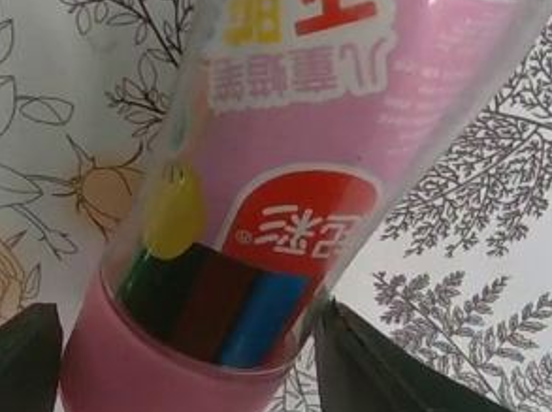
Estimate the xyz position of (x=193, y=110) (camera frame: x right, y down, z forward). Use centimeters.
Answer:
(-1.2, -1.4, 11.0)

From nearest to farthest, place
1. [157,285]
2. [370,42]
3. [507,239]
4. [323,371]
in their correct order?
1. [370,42]
2. [157,285]
3. [323,371]
4. [507,239]

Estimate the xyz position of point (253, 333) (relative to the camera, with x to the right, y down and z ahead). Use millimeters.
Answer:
(-4, 21, 119)

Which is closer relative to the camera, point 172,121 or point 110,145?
point 172,121

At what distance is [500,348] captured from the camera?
19.6 cm

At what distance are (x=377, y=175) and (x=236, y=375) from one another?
0.041 metres

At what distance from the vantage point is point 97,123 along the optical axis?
0.473 feet

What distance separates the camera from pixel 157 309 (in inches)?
4.66

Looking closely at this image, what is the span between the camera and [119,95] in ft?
0.467

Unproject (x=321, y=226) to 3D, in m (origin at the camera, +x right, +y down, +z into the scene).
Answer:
(0.006, 0.003, 0.111)

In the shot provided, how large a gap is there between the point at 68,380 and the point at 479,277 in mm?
101

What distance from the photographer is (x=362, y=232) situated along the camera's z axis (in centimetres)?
11.8

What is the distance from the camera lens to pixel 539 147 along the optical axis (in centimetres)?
16.8

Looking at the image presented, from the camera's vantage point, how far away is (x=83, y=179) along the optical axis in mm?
150

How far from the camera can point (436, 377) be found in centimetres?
10.1

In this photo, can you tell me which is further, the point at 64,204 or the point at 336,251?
the point at 64,204

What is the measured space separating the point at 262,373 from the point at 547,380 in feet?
0.361

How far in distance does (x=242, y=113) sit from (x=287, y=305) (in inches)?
1.30

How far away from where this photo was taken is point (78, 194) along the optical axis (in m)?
0.151

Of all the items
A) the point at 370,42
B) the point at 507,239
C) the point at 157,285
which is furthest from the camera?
the point at 507,239

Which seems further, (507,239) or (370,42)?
(507,239)
